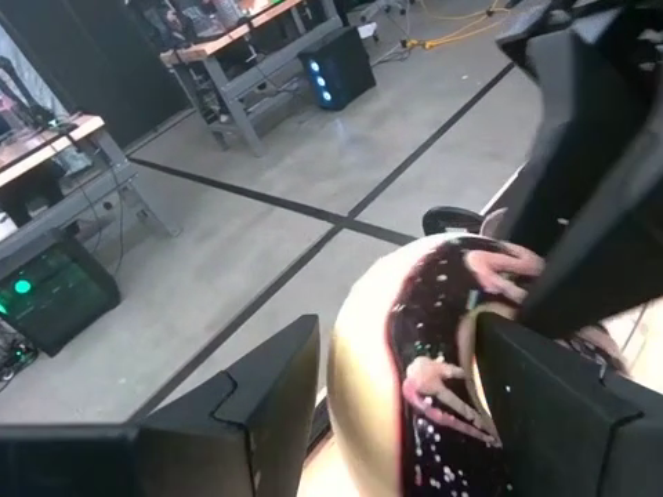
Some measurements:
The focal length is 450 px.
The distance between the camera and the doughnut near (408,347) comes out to 0.3 ft.
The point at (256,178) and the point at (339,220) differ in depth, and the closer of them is the point at (339,220).
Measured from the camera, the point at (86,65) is 13.5 ft away.
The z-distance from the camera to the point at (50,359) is 8.0 ft.
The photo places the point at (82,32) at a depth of 13.2 ft.
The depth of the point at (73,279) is 8.0 ft.
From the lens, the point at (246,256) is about 8.2 ft away.
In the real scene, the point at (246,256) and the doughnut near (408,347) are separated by 8.1 ft, point to point.
